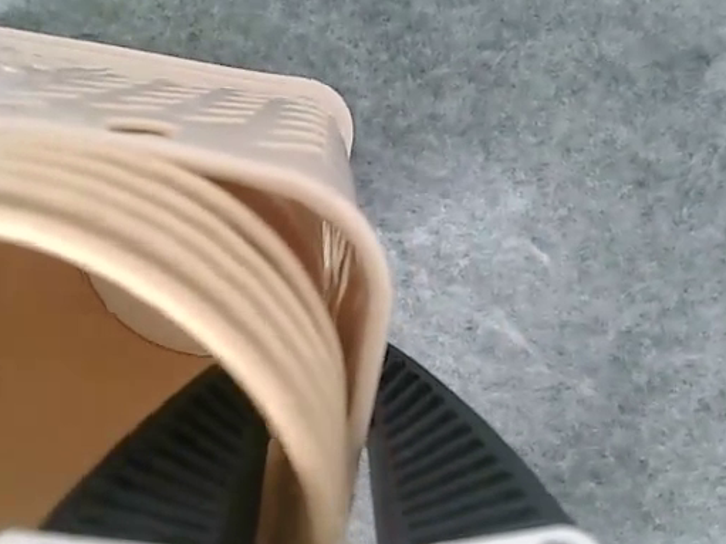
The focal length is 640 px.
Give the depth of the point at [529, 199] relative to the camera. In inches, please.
9.6 inches

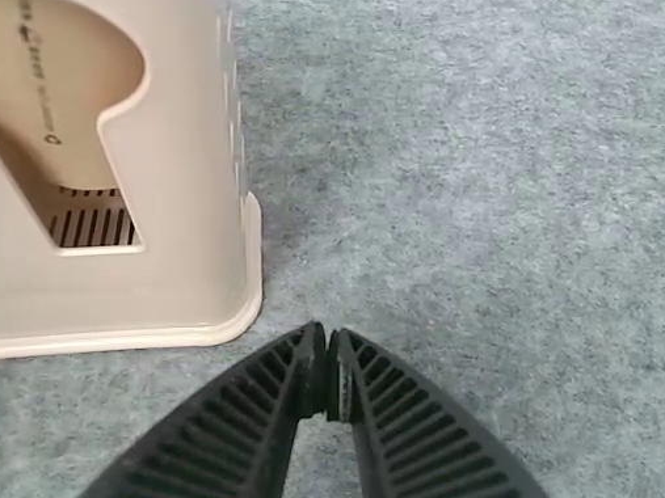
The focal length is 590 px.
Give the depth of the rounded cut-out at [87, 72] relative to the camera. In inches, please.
4.5 inches

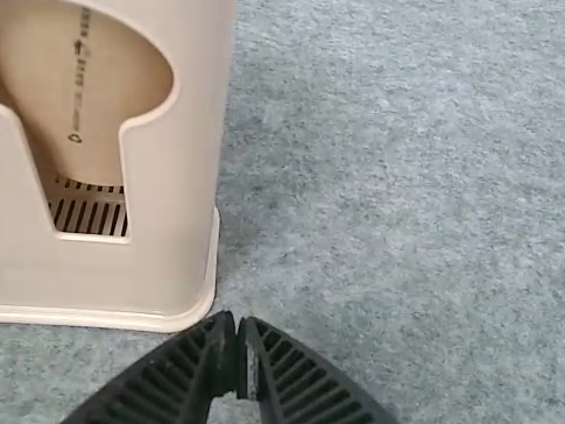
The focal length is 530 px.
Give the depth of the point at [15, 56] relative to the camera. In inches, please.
4.2 inches

